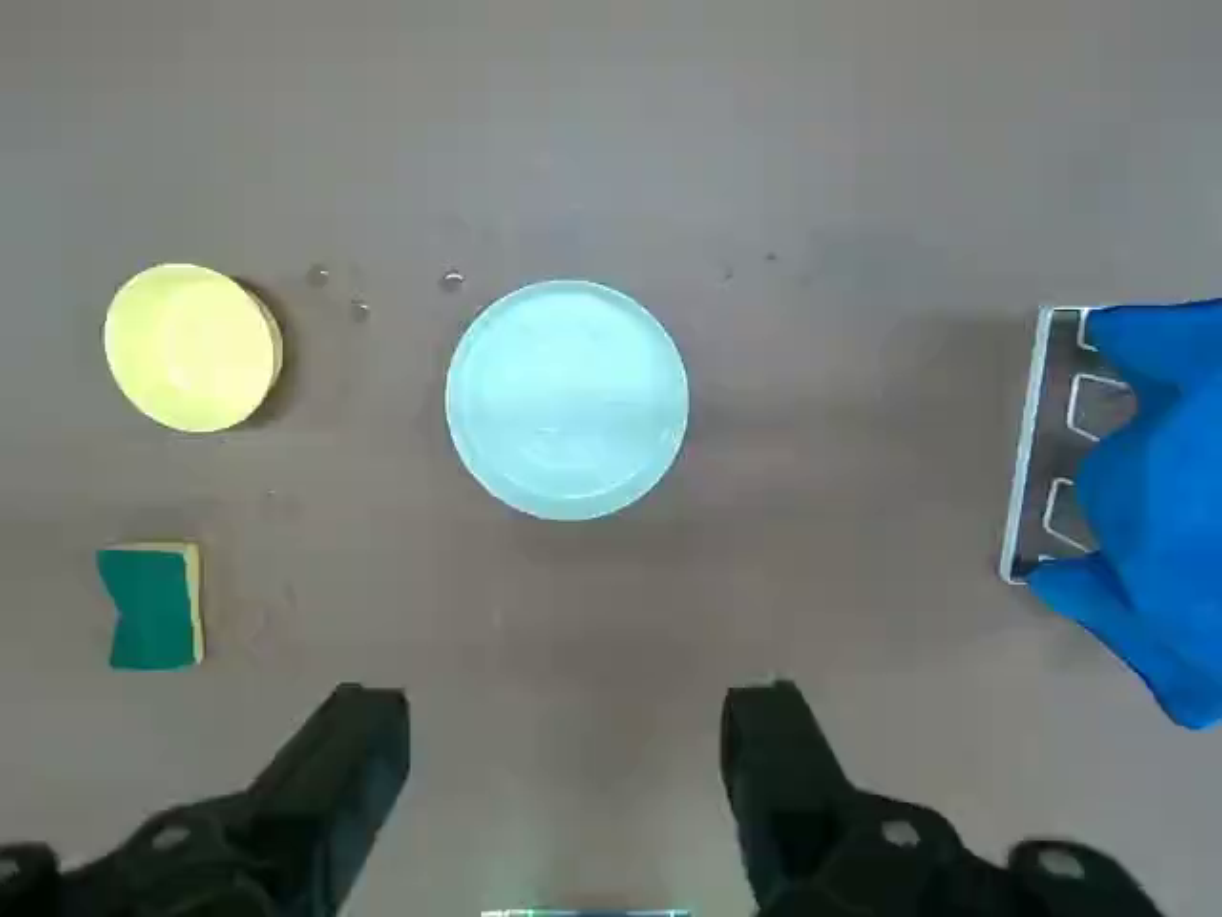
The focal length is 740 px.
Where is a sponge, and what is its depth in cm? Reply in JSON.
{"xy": [151, 604], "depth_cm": 58.7}
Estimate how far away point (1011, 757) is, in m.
0.663
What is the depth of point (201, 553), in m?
0.604
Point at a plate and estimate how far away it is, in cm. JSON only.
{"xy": [568, 400], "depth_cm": 57.6}
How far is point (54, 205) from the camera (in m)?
0.537
